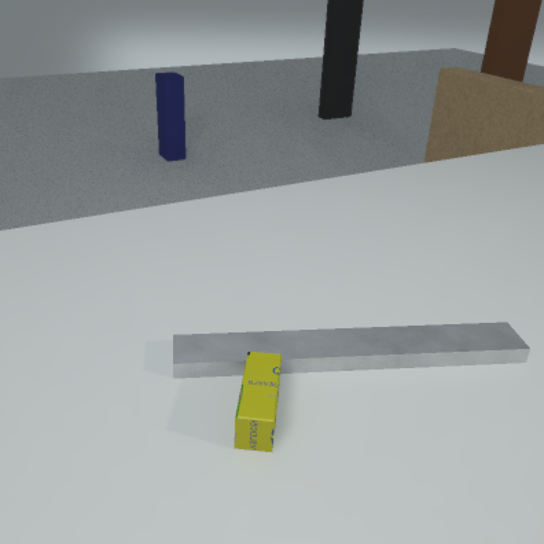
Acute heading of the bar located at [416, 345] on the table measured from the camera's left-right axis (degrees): 8 degrees
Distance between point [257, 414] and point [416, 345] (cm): 14 cm
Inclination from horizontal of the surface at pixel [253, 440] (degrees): 90 degrees
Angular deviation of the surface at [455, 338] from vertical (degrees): 90 degrees
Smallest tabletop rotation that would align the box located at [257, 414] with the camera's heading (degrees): 3 degrees
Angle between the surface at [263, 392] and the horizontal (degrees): 0 degrees
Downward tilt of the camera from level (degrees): 28 degrees
